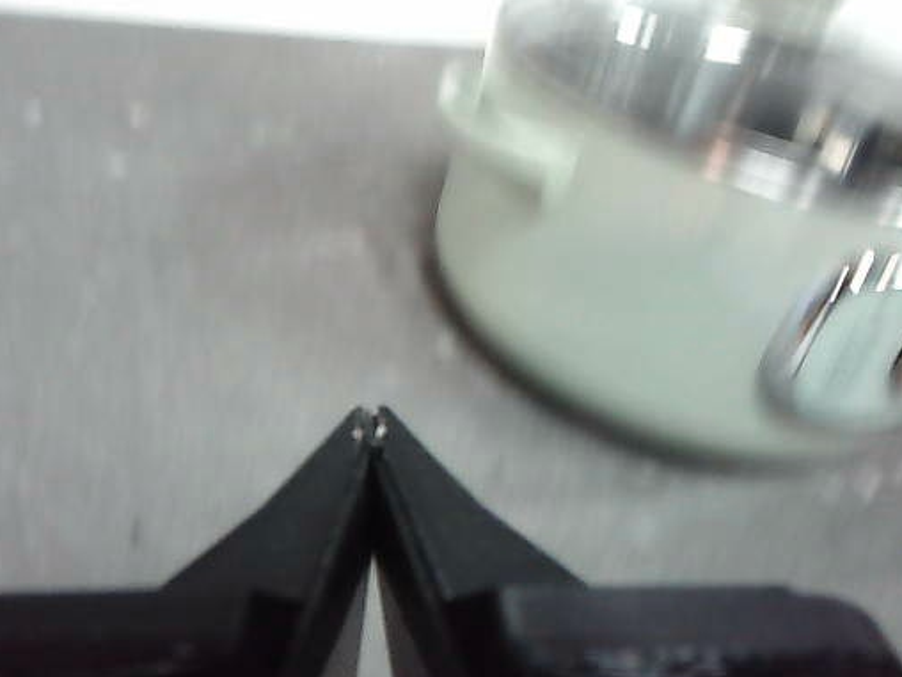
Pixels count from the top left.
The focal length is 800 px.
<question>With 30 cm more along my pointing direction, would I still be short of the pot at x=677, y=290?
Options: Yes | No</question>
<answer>No</answer>
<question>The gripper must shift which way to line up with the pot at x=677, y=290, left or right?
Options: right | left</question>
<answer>right</answer>
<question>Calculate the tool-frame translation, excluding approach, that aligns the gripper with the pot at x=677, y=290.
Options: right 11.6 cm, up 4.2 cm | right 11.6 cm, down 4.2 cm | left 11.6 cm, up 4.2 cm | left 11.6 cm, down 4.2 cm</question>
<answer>right 11.6 cm, down 4.2 cm</answer>
